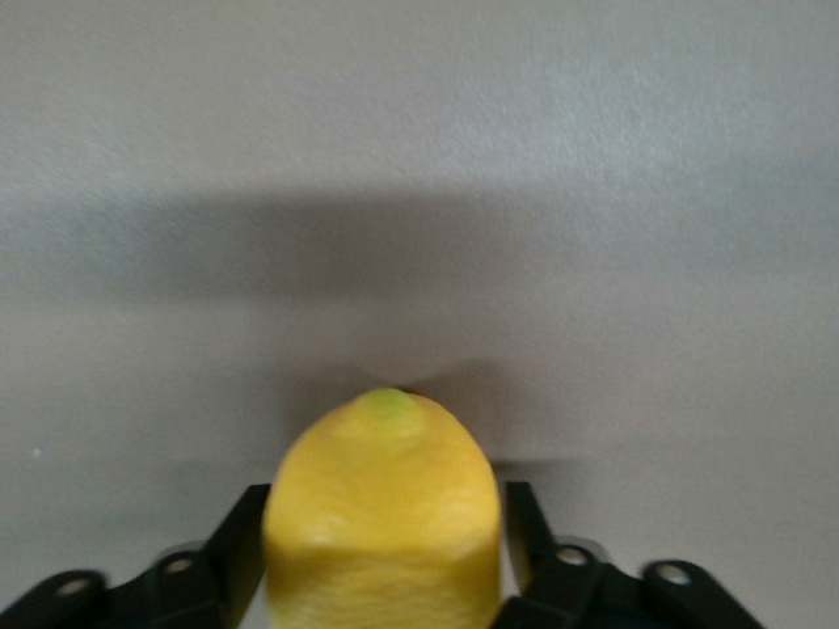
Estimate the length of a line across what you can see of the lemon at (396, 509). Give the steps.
Physical size ≈ 5.7 cm
Endpoints: (266, 509), (498, 509)
Size in the image = 498 - 266 = 232 px
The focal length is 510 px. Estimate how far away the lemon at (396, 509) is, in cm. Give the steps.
Distance = focal length · physical size / size in the image = 510 · 5.7 / 232 = 12.5 cm
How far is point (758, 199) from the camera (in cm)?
14.0
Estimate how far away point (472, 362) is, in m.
0.154
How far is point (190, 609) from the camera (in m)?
0.089
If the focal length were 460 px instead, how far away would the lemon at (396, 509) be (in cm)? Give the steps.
Distance = focal length · physical size / size in the image = 460 · 5.7 / 232 = 11.3 cm
